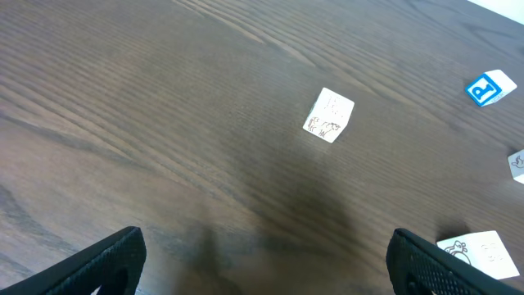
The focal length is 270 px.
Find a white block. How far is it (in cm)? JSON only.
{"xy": [328, 118], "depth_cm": 21.7}
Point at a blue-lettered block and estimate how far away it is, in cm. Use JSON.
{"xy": [492, 86], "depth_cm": 30.0}
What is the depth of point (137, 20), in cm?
26.4
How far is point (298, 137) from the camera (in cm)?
23.6
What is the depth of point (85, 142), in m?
0.19
